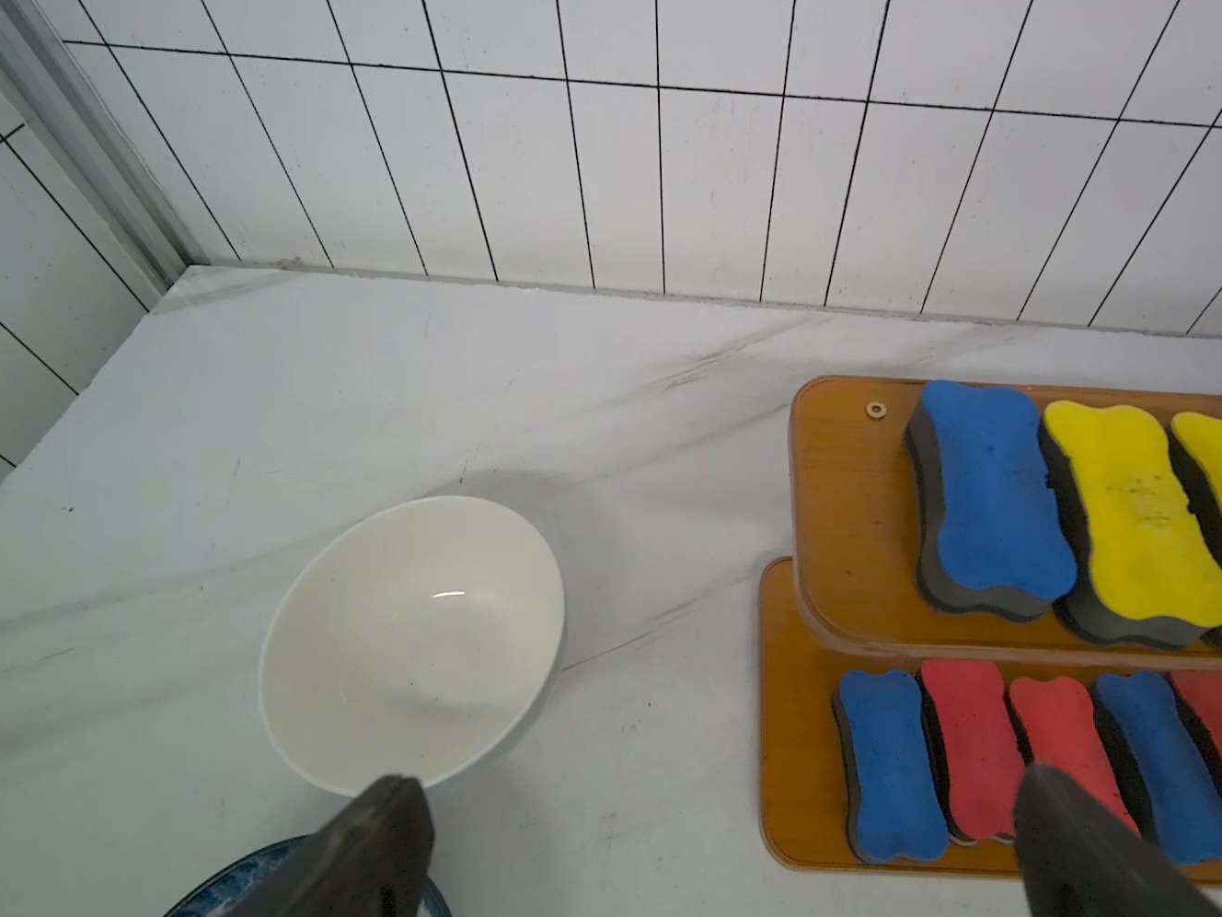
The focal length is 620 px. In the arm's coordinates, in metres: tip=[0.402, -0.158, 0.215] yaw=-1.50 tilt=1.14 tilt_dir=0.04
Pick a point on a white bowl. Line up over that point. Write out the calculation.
White bowl: at (410, 644)
Spot straight below the gripper: (670, 903)
Error right in the picture ≈ -0.129 m
Error up in the picture ≈ 0.096 m
Picture right, in the arm's axes = (cos(yaw), sin(yaw)) = (cos(-1.50), sin(-1.50)) = (0.071, -0.997)
Picture up, in the arm's axes = (-sin(yaw), cos(yaw)) = (0.997, 0.071)
Move = error right × picture right + error up × picture up = -0.129 × (0.071, -0.997) + 0.096 × (0.997, 0.071) = (0.087, 0.135) m
Goal = tip + move = (0.402, -0.158) + (0.087, 0.135) = (0.489, -0.023) m
Distance to move = √(0.087² + 0.135²) = 0.161 m
Already lined up (within 0.02 m)? 0.161 ≥ 0.02, so no
